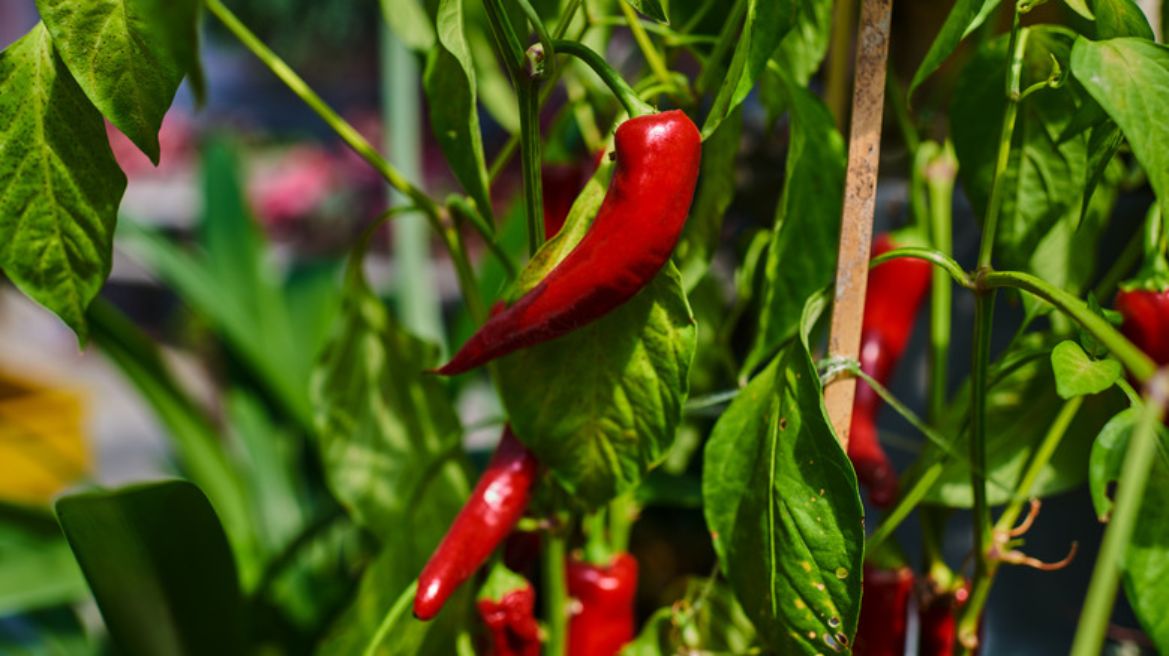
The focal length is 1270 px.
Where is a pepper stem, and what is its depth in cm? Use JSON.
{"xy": [606, 77], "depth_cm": 36.8}
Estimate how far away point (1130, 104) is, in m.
0.33
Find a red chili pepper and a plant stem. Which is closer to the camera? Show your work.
Red chili pepper: at (881, 360), depth: about 54.3 cm
Plant stem: at (979, 453), depth: about 40.6 cm
Comparison: 40.6 < 54.3
Closer to the camera: plant stem
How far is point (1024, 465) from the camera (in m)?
0.46
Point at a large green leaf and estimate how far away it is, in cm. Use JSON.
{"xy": [802, 220], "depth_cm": 43.4}
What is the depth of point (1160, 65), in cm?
34.2
